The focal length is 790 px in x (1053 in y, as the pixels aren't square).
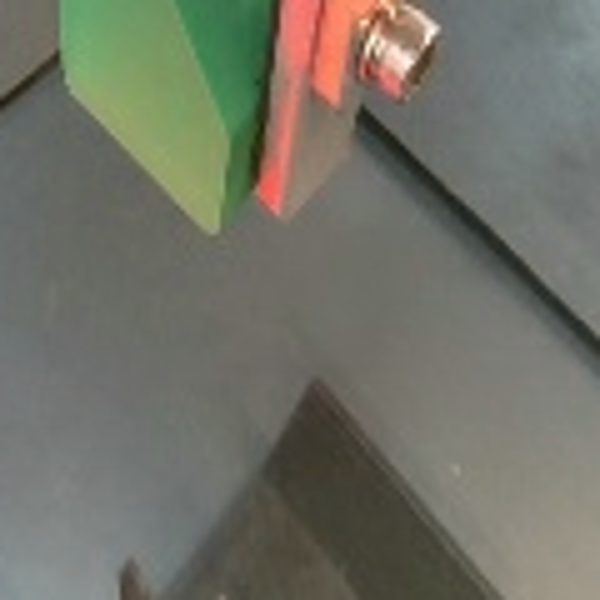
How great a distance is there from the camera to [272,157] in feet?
0.449

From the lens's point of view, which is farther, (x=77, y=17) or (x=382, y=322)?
(x=382, y=322)

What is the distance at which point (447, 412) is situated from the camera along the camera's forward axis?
0.375 meters

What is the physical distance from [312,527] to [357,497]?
23 millimetres

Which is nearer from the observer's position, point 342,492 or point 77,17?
point 77,17

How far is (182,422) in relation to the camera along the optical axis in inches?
13.90

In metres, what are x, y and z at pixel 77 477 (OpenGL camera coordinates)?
(-0.097, -0.059, -0.336)

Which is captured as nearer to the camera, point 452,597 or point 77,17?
point 77,17

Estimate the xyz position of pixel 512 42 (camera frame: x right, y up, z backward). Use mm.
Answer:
(101, 94, -395)

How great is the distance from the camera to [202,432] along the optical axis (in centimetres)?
35.3

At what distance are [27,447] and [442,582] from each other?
176 millimetres

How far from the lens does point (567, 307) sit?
1.290 ft

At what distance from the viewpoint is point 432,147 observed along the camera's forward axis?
1.347 feet

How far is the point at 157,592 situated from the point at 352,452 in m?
0.091

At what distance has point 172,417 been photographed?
354 mm

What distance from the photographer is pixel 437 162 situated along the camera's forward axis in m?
0.410

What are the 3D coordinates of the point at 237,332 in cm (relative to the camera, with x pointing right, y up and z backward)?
(-3.0, -1.1, -37.4)

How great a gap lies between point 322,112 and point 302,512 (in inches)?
8.73

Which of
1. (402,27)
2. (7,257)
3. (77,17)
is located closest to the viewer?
(402,27)

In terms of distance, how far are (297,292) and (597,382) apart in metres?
0.140

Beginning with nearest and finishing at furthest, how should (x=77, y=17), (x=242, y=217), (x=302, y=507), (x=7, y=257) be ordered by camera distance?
(x=77, y=17) < (x=302, y=507) < (x=7, y=257) < (x=242, y=217)

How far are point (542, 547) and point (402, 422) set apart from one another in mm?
67

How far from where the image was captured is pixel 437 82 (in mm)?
408
